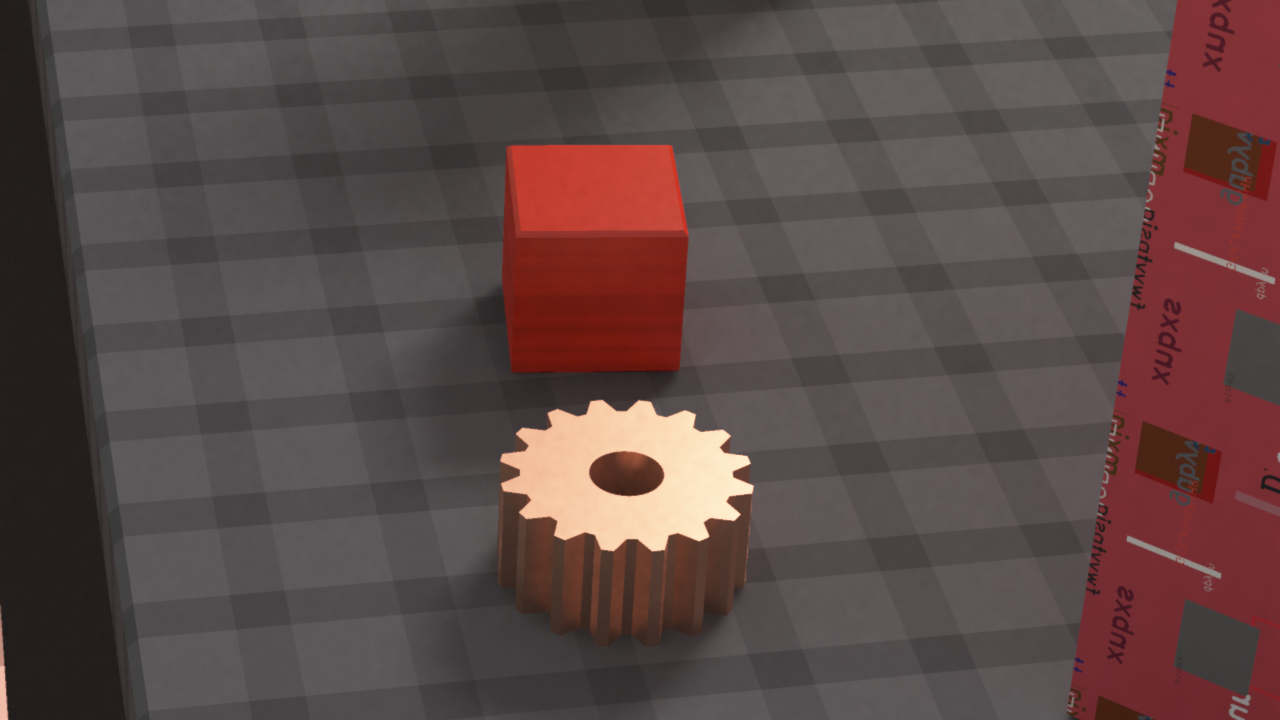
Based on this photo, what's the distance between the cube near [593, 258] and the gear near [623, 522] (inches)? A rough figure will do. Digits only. 3
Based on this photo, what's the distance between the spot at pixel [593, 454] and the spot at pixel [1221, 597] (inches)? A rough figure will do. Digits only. 5
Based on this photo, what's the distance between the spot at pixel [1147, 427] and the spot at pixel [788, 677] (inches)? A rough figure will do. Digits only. 3
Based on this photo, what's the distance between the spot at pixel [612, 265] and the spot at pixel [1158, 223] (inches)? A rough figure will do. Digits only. 6
